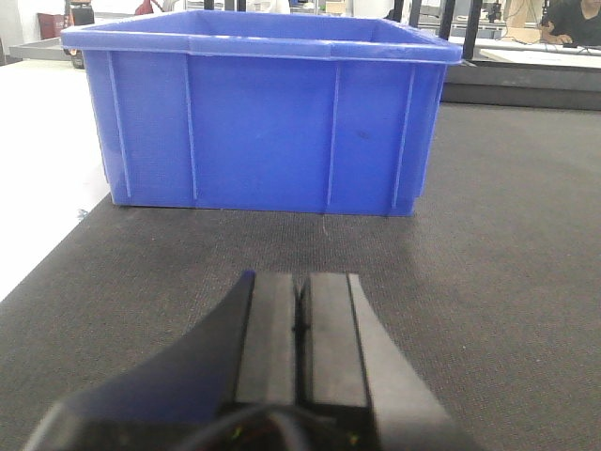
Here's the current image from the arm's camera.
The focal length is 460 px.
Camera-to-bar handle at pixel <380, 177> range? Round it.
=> I can't find the bar handle in this picture.
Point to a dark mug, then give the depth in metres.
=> I don't see any dark mug in this image.
